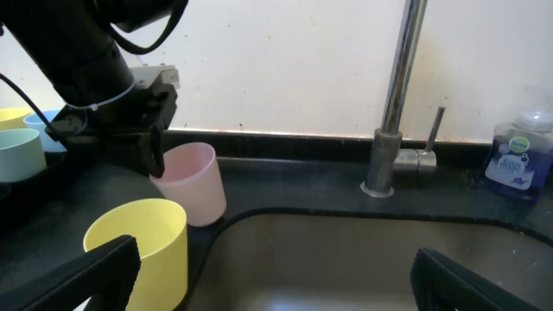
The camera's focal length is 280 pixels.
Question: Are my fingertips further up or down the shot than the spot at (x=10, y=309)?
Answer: up

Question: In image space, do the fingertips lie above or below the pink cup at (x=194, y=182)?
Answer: below

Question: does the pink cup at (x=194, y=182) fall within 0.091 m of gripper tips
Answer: no

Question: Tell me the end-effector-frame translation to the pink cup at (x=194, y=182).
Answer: 0.087 m to the left, 0.085 m down, 0.175 m forward

